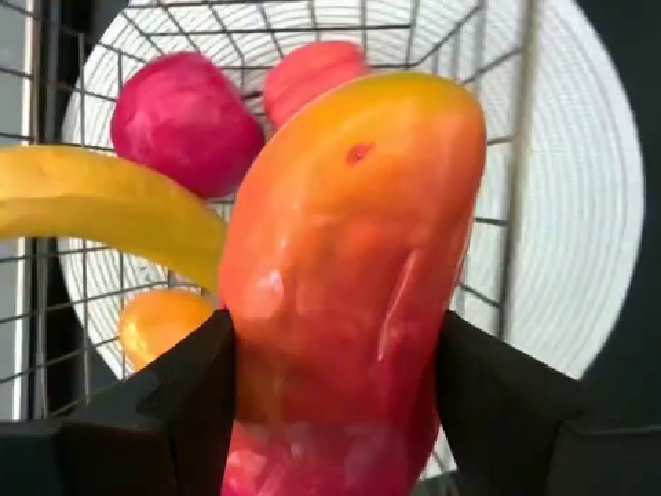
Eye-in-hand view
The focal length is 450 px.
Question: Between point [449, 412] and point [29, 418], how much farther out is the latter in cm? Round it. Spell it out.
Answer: Twenty-one centimetres.

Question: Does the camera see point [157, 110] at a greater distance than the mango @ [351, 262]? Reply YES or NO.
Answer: YES.

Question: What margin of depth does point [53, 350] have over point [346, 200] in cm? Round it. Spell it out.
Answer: Twenty-two centimetres.

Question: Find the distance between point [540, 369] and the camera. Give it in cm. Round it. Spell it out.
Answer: Eight centimetres.

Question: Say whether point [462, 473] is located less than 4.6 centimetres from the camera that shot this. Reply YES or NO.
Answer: NO.

